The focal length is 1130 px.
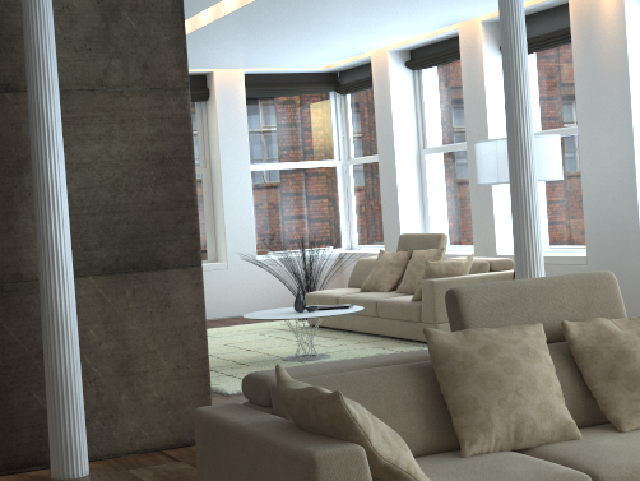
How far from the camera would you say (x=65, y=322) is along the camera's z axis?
18.7ft

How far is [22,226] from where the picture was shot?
591 cm

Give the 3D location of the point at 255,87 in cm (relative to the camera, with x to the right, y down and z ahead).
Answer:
(-81, -191, 1407)

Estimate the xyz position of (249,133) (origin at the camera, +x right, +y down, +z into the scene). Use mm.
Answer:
(-896, -1354, 14228)

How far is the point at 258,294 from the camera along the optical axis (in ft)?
45.5

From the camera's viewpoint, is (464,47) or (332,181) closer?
(464,47)

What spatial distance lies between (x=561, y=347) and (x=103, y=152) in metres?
2.82

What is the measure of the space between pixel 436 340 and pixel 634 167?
19.3ft

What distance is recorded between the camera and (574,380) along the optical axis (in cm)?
438

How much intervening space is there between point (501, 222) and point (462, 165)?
1209mm

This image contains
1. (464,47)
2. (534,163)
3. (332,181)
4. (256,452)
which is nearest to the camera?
(256,452)

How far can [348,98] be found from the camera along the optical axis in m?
14.6

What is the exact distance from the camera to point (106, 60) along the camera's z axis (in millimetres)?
6109

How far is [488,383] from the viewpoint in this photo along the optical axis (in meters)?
4.05

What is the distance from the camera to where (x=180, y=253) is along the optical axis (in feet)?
20.7

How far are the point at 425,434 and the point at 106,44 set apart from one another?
10.2 ft

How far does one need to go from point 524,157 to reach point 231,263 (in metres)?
7.18

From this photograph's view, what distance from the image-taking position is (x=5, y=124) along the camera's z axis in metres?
5.87

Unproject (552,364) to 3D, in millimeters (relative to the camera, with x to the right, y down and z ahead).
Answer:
(861, 458, 4257)

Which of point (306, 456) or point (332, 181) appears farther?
point (332, 181)

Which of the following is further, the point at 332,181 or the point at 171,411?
the point at 332,181

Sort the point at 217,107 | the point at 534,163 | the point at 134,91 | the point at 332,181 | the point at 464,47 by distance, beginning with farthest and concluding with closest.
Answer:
the point at 332,181 → the point at 217,107 → the point at 464,47 → the point at 534,163 → the point at 134,91

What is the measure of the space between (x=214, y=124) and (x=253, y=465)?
34.0 ft
